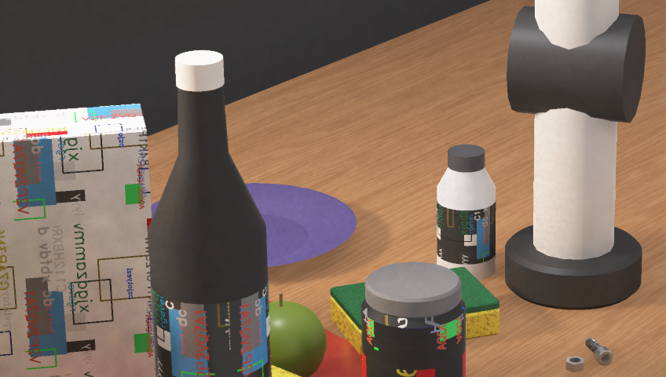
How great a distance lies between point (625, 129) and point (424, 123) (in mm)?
194

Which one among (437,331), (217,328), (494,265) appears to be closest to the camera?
(217,328)

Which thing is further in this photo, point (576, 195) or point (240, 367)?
point (576, 195)

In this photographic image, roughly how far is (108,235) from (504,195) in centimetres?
53.8

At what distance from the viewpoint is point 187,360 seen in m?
1.401

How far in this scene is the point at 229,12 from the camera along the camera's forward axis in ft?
7.825

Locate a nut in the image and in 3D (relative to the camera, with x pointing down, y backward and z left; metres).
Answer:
(575, 364), at (0.130, -1.619, -0.179)

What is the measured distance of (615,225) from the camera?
1.883 m

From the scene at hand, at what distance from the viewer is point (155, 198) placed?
1.966 meters

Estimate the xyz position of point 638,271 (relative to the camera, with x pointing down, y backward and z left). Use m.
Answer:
(0.066, -1.741, -0.242)

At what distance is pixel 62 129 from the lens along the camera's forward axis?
4.913ft

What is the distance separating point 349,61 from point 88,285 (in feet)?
2.759

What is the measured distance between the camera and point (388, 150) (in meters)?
2.068

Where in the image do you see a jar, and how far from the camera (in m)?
[413, 322], 1.493 m

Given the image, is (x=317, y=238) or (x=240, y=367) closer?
(x=240, y=367)

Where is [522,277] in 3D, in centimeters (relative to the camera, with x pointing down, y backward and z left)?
(7.0, -173.3, -15.0)

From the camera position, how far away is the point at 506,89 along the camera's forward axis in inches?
87.54

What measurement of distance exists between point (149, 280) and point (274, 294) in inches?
9.74

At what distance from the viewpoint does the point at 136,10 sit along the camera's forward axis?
2.271 metres
